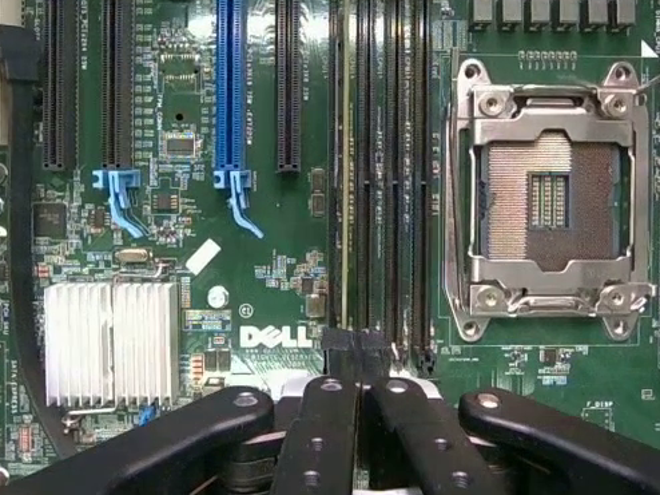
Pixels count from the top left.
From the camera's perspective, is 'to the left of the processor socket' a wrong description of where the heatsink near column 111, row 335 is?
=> no
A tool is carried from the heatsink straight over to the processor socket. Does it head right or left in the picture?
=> right
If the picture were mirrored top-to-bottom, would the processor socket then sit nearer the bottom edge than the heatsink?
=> yes
